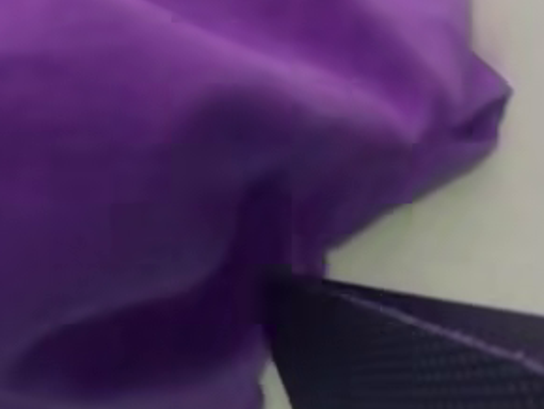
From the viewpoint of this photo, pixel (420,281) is 291mm away.
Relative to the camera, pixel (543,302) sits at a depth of 323mm.
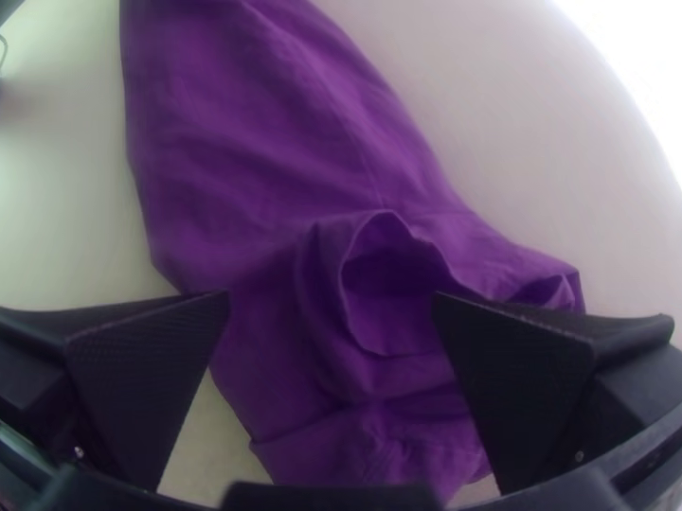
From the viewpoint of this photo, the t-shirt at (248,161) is 155mm away.
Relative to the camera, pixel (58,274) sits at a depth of 192mm.
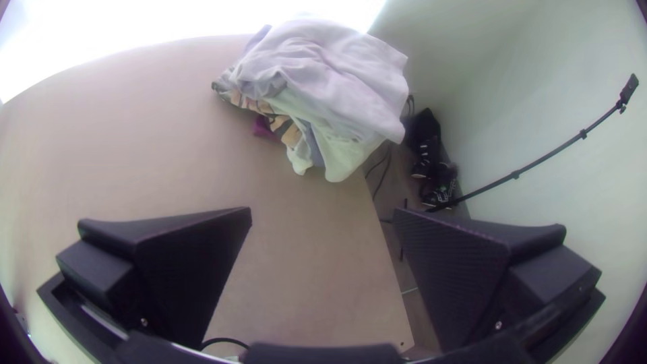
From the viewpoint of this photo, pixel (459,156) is 1494mm away.
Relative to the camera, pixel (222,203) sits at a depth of 323mm.
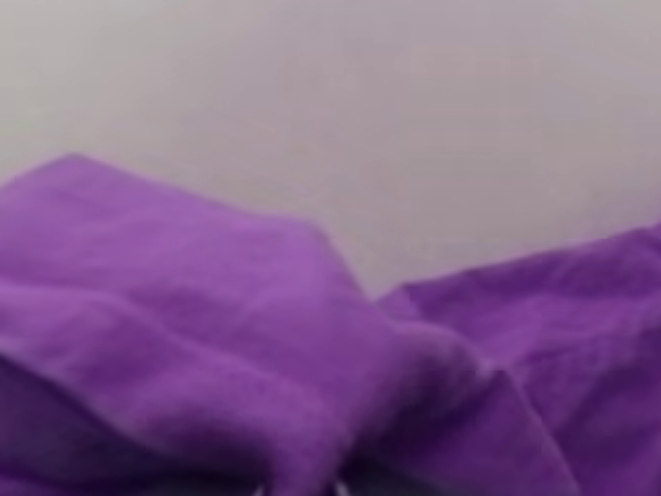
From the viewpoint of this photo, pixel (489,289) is 294mm away.
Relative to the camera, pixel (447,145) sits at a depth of 327mm.
